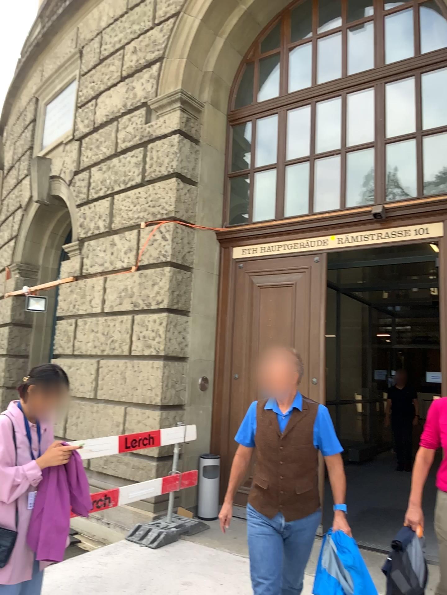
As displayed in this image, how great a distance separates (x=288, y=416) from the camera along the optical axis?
2688 millimetres

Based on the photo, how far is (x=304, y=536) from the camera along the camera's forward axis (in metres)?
2.68

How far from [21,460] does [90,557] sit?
2.31m

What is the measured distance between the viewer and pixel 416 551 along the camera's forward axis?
2.69 meters

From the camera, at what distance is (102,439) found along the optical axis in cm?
417

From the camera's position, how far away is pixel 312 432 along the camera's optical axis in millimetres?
2680

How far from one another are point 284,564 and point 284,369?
1012 millimetres

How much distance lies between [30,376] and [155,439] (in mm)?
2386

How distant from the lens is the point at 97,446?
4059 millimetres

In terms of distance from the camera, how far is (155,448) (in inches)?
177

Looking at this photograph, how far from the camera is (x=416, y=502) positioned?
276 centimetres

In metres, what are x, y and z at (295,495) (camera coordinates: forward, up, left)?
(2.64, -1.06, -0.38)

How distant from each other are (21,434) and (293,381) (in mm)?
1394

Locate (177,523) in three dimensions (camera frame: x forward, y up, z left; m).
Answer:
(4.81, -2.21, 0.46)

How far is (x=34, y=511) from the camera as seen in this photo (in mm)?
2178

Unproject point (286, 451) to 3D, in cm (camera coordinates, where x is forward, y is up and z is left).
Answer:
(264, -83, -33)
